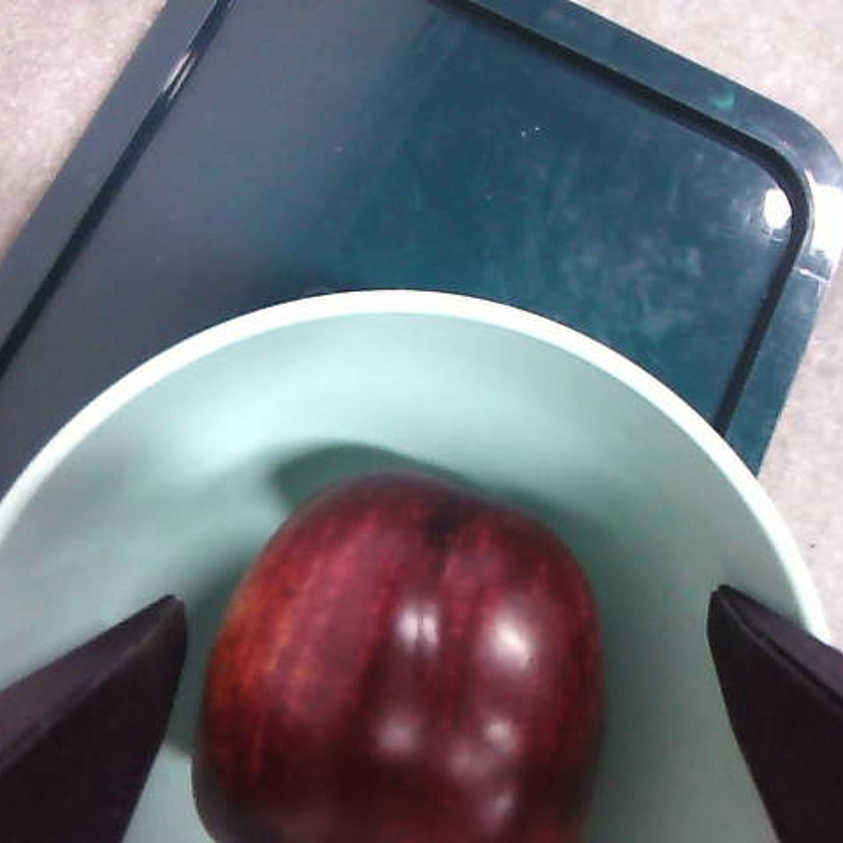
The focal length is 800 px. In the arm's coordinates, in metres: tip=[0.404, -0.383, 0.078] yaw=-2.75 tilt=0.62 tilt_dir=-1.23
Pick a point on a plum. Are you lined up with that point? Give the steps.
Plum: at (404, 668)
Spot straight below the gripper: (457, 614)
Error right in the picture ~ -0.007 m
Error up in the picture ~ -0.007 m
Picture right, in the arm's axes = (cos(yaw), sin(yaw)) = (cos(-2.75), sin(-2.75)) = (-0.924, -0.382)
Picture up, in the arm's axes = (-sin(yaw), cos(yaw)) = (0.382, -0.924)
Move = error right * picture right + error up * picture up = -0.007 * (-0.924, -0.382) + (-0.007) * (0.382, -0.924) = (0.004, 0.009) m
Target = tip + move = (0.404, -0.383) + (0.004, 0.009) = (0.408, -0.374) m
Distance to move = sqrt(0.004**2 + 0.009**2) = 0.010 m
Lined up (within 0.02 m)? 0.010 < 0.02, so yes
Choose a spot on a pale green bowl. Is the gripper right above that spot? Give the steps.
Pale green bowl: at (404, 315)
Spot straight below the gripper: (457, 614)
Error right in the picture ~ -0.008 m
Error up in the picture ~ 0.044 m
Picture right, in the arm's axes = (cos(yaw), sin(yaw)) = (cos(-2.75), sin(-2.75)) = (-0.924, -0.382)
Picture up, in the arm's axes = (-sin(yaw), cos(yaw)) = (0.382, -0.924)
Move = error right * picture right + error up * picture up = -0.008 * (-0.924, -0.382) + 0.044 * (0.382, -0.924) = (0.024, -0.038) m
Target = tip + move = (0.404, -0.383) + (0.024, -0.038) = (0.428, -0.421) m
Distance to move = sqrt(0.024**2 + (-0.038)**2) = 0.045 m
Lined up (within 0.02 m)? 0.045 >= 0.02, so no
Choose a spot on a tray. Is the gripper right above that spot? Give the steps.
Tray: at (490, 158)
Spot straight below the gripper: (457, 614)
Error right in the picture ~ 0.011 m
Error up in the picture ~ 0.105 m
Picture right, in the arm's axes = (cos(yaw), sin(yaw)) = (cos(-2.75), sin(-2.75)) = (-0.924, -0.382)
Picture up, in the arm's axes = (-sin(yaw), cos(yaw)) = (0.382, -0.924)
Move = error right * picture right + error up * picture up = 0.011 * (-0.924, -0.382) + 0.105 * (0.382, -0.924) = (0.030, -0.101) m
Target = tip + move = (0.404, -0.383) + (0.030, -0.101) = (0.434, -0.484) m
Distance to move = sqrt(0.030**2 + (-0.101)**2) = 0.105 m
Lined up (within 0.02 m)? 0.105 >= 0.02, so no
